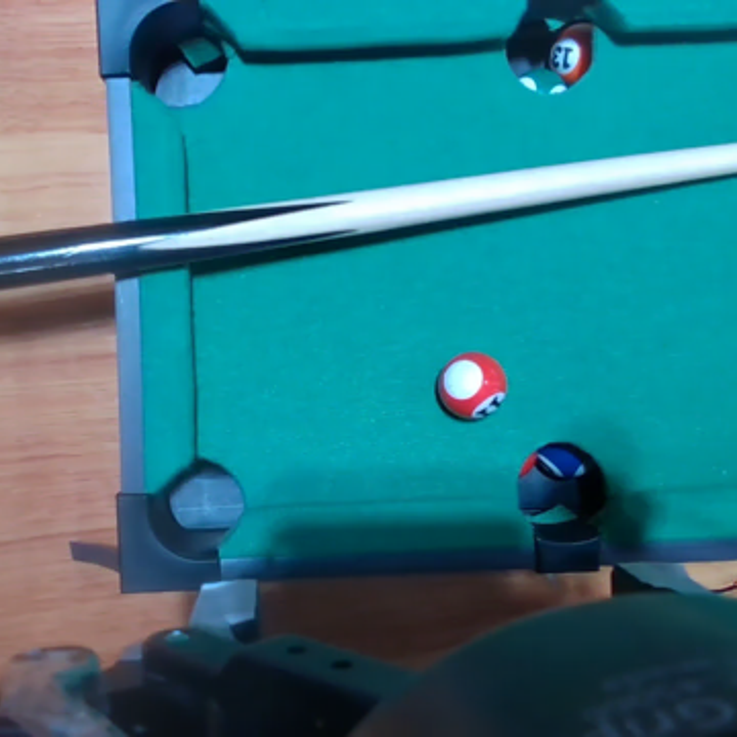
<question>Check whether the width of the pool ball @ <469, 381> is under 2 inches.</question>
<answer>Yes</answer>
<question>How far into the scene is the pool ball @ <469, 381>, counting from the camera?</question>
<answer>13.7 inches from the camera.</answer>
